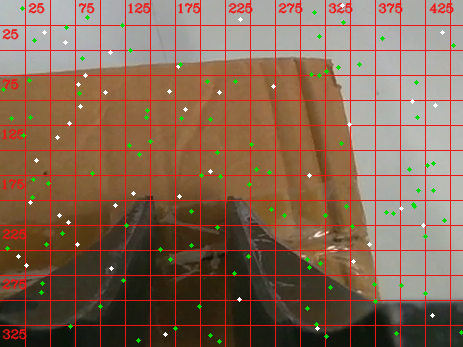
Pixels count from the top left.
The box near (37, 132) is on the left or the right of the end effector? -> left
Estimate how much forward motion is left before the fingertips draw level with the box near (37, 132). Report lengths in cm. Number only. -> 2.7
